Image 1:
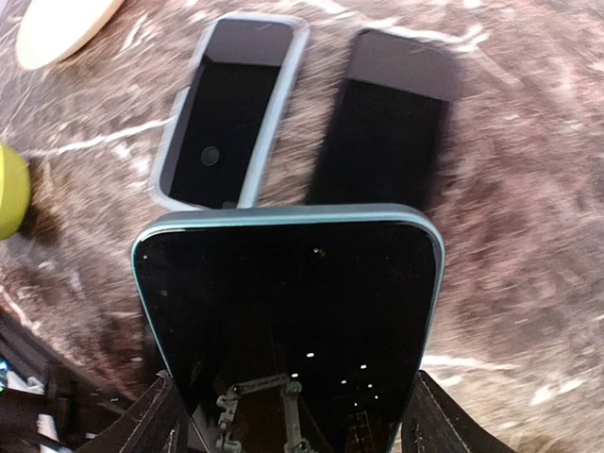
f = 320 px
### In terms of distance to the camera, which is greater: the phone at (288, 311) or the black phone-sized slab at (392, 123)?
The black phone-sized slab

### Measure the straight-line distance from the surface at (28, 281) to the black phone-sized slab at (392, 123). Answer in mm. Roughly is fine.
About 366 mm

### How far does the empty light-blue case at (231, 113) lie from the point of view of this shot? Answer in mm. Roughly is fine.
About 202 mm

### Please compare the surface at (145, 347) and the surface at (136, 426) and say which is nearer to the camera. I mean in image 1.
The surface at (136, 426)

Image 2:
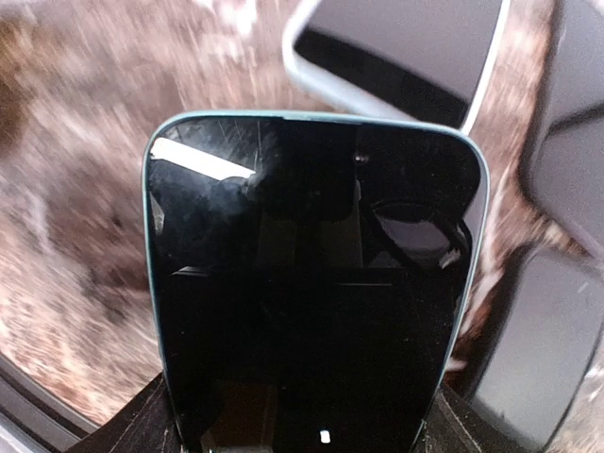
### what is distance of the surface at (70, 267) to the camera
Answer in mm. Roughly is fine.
About 113 mm

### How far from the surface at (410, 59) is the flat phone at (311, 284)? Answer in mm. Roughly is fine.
About 89 mm

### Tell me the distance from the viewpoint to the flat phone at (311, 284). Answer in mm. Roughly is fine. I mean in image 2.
About 65 mm

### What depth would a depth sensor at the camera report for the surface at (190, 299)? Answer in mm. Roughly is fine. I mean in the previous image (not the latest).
About 76 mm

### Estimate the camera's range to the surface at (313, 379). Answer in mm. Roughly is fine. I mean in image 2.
About 70 mm

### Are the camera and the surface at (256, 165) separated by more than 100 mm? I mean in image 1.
Yes

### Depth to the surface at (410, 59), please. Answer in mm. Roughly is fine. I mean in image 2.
About 101 mm

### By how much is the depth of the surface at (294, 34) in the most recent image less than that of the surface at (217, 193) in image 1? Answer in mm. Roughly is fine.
101 mm

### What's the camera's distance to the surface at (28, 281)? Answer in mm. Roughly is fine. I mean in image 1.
About 257 mm

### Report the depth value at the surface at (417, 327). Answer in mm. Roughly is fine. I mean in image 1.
About 77 mm

